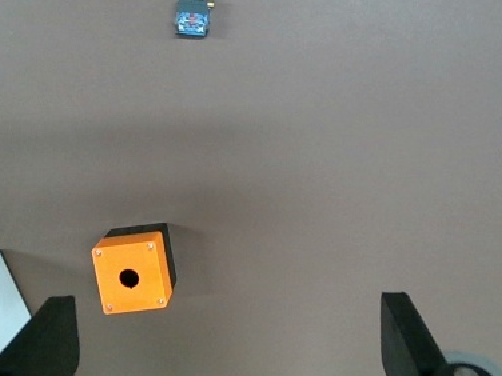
In this image, the orange box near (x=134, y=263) sits on the gripper's left.
The orange box is at a depth of 566 mm.
